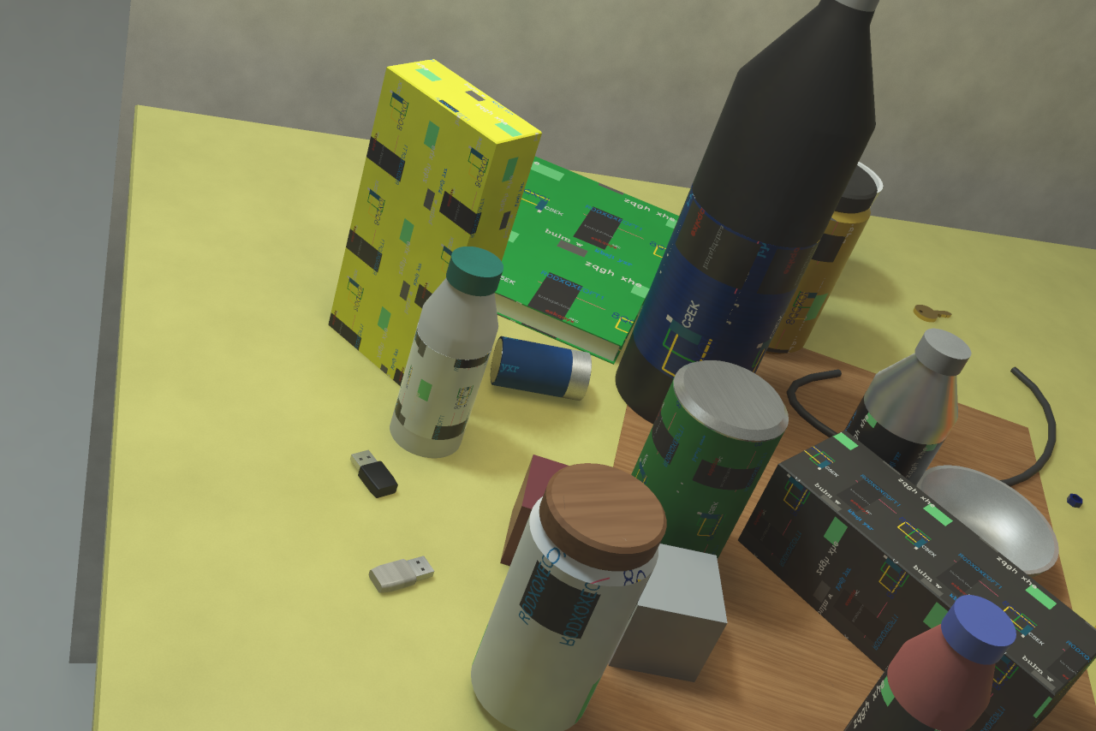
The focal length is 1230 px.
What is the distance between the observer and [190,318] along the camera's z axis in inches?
30.69

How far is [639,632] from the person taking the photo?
2.077 ft

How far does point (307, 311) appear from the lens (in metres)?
0.822

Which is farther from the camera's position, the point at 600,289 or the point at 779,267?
the point at 600,289

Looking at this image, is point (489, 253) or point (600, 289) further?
point (600, 289)

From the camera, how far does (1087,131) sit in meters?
1.343

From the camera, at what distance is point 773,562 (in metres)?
0.742

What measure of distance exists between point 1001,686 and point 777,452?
238 millimetres

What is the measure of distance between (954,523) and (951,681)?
17.9 centimetres

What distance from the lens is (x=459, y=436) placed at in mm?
742

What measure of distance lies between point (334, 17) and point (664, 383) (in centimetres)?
48.8

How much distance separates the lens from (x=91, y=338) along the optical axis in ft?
6.586

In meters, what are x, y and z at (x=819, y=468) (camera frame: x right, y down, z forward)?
(0.161, 0.061, 0.729)

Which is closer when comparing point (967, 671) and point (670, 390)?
point (967, 671)

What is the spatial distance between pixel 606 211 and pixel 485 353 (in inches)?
13.68

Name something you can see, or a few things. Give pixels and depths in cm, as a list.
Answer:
- can (710,450): 64.6 cm
- battery (540,368): 80.0 cm

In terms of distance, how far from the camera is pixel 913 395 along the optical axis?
74.0 cm

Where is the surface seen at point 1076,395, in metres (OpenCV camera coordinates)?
(0.447, 0.025, 1.039)
